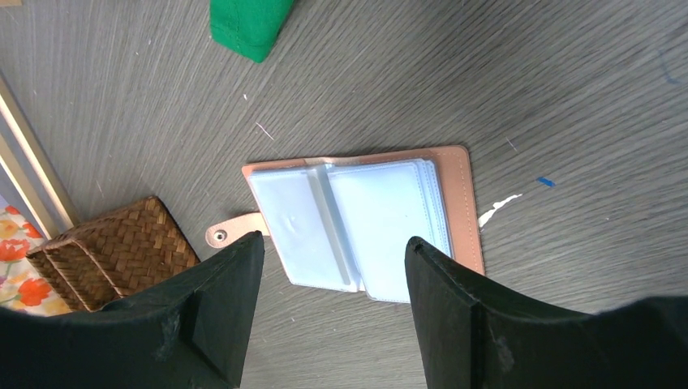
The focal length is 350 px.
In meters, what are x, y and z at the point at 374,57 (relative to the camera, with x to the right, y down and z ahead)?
(0.017, -0.069, 0.170)

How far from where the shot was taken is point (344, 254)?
9.18 inches

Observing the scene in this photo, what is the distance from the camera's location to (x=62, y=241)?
359 millimetres

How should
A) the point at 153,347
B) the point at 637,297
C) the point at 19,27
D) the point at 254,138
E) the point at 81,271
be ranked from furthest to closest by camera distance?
the point at 81,271 → the point at 19,27 → the point at 254,138 → the point at 637,297 → the point at 153,347

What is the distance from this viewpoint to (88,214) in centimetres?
48.7

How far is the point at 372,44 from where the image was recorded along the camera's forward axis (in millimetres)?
167

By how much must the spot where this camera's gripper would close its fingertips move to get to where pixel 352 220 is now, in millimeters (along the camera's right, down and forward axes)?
(11, -5, 65)

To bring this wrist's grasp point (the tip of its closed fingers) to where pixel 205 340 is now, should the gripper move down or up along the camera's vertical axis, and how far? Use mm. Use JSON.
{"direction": "down", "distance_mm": 17}

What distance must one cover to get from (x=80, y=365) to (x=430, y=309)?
0.290 ft

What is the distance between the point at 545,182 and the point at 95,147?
42.0cm

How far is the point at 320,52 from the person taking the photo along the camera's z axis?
0.184 metres

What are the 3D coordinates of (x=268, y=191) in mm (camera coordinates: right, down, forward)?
(-49, -5, 243)

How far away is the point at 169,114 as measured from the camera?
278mm

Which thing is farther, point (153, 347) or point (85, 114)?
point (85, 114)

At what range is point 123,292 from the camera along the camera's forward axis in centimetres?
31.5

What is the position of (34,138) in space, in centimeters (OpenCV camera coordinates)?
(-39.1, -7.8, 44.4)

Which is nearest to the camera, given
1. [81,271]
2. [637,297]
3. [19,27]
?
[637,297]

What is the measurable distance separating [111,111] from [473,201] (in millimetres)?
325

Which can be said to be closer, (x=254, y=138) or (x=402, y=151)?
(x=402, y=151)

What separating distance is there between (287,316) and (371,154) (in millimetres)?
206

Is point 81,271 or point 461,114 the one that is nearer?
point 461,114

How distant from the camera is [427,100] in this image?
16.7 centimetres

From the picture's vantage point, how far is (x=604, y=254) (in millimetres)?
158

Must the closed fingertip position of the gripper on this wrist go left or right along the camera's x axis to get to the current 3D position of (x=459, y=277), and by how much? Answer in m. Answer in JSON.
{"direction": "right", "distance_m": 0.036}

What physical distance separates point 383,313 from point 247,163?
14.9 cm

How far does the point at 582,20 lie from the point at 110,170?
42.9cm

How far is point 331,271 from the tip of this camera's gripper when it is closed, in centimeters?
10.5
